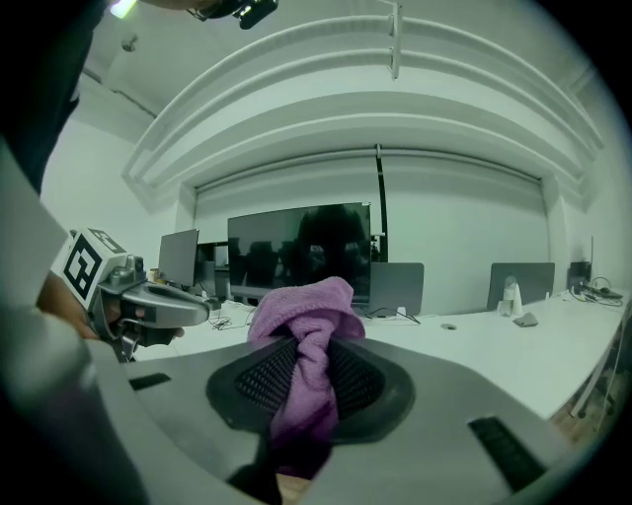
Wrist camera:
Distance between the cloth seen at <300, 325> and point <270, 391> please
[mm] 46mm
Which of point <272, 184> and point <322, 360> is the camera farther from? point <272, 184>
Depth check: which is nearer the camera, the cloth seen at <300, 325> or point <270, 391>? point <270, 391>
Could you estimate how far point <284, 373> is from the camera? [mm] 85mm
What's the range from the camera to point <266, 208>? [mm] 1048mm
I need the actual distance from point <266, 208> to point <272, 184>, not the on-screen one. [mm] 188mm
Say the depth of point <364, 206>. [mm] 473mm
